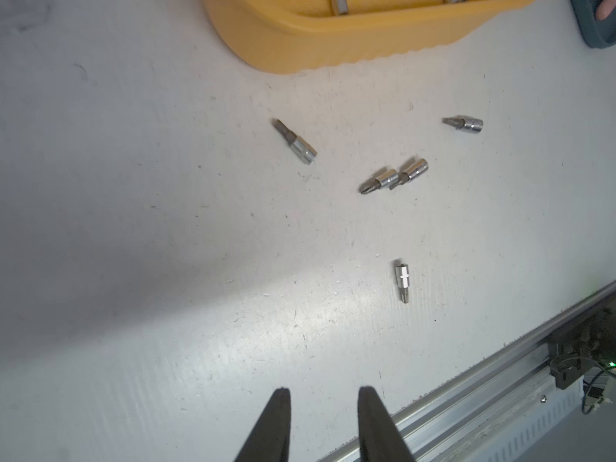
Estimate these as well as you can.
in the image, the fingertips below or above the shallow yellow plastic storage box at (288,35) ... below
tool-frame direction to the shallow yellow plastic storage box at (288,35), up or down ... up
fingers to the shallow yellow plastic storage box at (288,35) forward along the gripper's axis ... 10 centimetres
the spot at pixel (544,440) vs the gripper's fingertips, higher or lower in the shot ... lower
